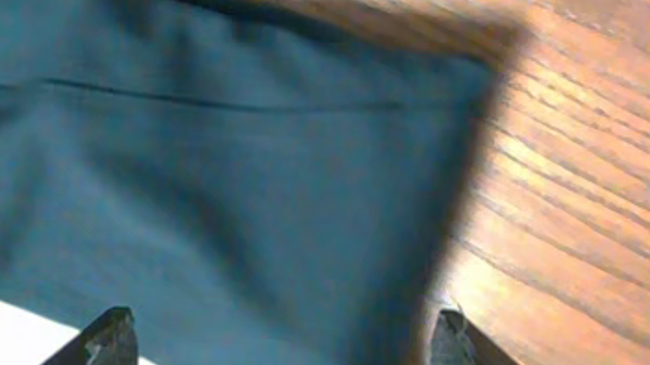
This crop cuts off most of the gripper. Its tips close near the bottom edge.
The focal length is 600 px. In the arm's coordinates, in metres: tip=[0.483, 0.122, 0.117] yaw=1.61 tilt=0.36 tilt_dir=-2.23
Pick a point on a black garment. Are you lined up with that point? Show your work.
Black garment: at (65, 136)
Spot straight below the gripper: (384, 170)
Offset right in the picture ~ -0.125 m
Offset up in the picture ~ 0.006 m
Picture right, in the arm's axes = (cos(yaw), sin(yaw)) = (cos(1.61), sin(1.61)) = (-0.039, 0.999)
Picture up, in the arm's axes = (-sin(yaw), cos(yaw)) = (-0.999, -0.039)
Move = offset right * picture right + offset up * picture up = -0.125 * (-0.039, 0.999) + 0.006 * (-0.999, -0.039) = (-0.001, -0.125) m
New position = tip + move = (0.483, 0.122) + (-0.001, -0.125) = (0.482, -0.003) m
Distance to move = sqrt((-0.001)**2 + (-0.125)**2) = 0.125 m
Lined up (within 0.02 m)? 0.125 >= 0.02, so no
